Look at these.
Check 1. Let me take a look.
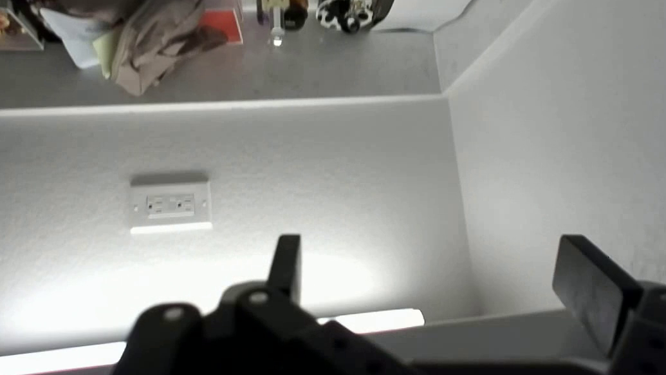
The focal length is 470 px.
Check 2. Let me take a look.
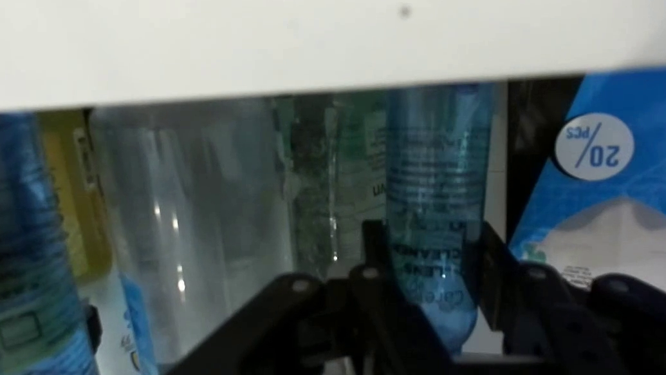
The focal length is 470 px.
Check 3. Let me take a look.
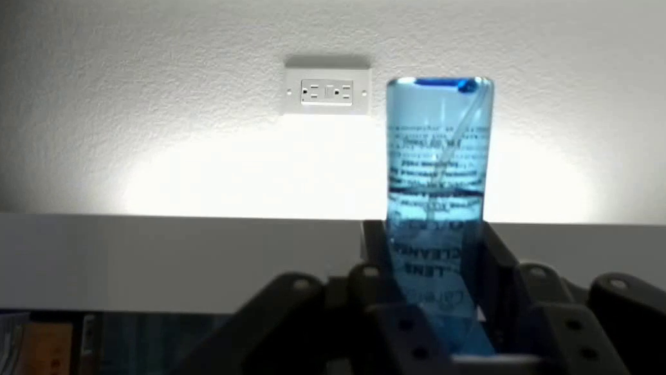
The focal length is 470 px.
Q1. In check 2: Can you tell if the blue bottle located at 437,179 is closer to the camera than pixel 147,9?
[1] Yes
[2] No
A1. [2]

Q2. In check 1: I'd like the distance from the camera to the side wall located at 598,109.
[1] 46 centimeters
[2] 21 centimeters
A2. [1]

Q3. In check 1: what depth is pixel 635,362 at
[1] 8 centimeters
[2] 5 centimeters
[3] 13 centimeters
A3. [1]

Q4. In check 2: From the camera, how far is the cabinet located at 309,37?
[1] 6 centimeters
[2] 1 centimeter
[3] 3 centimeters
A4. [1]

